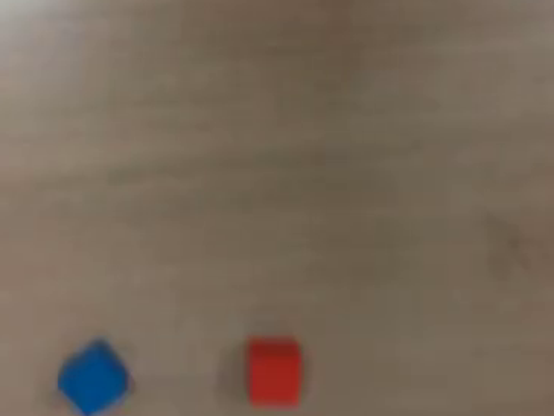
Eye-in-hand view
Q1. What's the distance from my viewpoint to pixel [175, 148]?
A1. Roughly 0.472 meters from the viewpoint.

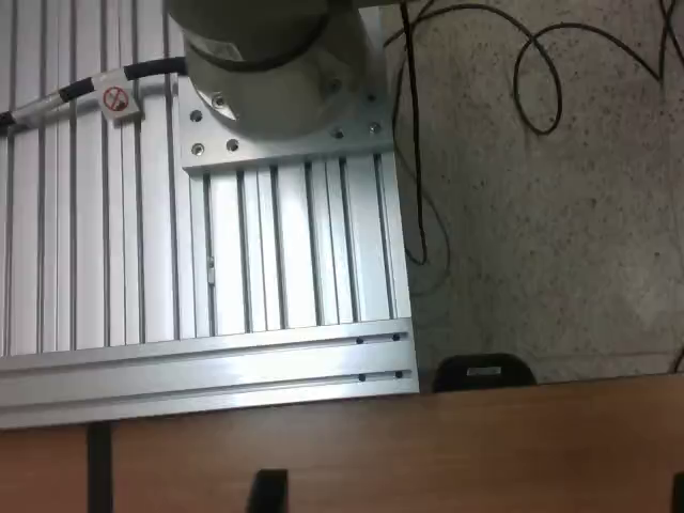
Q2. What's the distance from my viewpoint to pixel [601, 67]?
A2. Roughly 1.447 meters from the viewpoint.

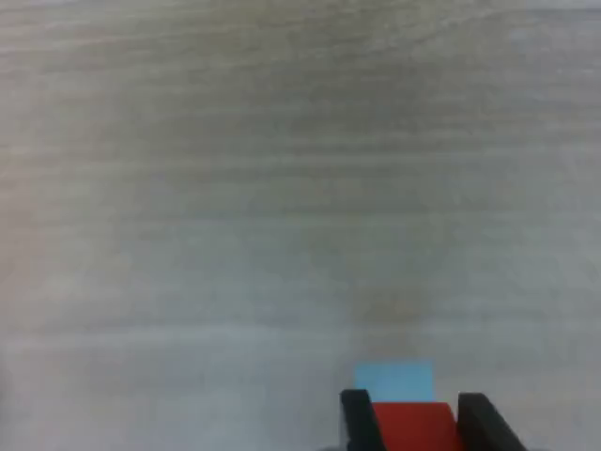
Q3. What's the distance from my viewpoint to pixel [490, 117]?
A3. Roughly 0.168 meters from the viewpoint.

